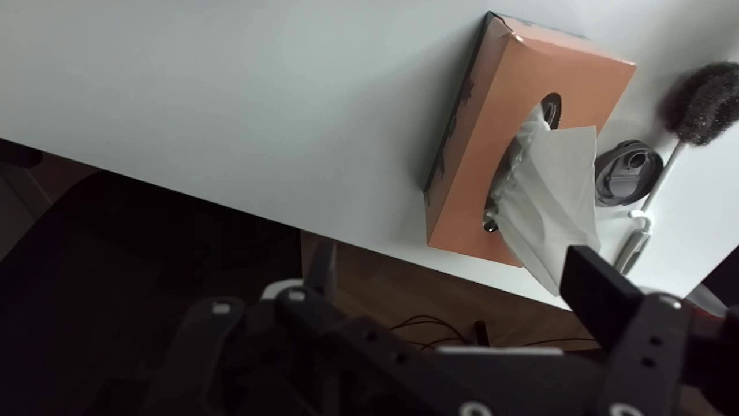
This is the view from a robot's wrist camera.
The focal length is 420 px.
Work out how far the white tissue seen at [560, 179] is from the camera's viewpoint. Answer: Around 14.2 in
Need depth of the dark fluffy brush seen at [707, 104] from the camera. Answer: Around 17.6 in
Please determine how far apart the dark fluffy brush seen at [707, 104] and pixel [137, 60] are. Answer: Around 25.2 in
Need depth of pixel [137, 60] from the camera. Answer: Around 20.1 in
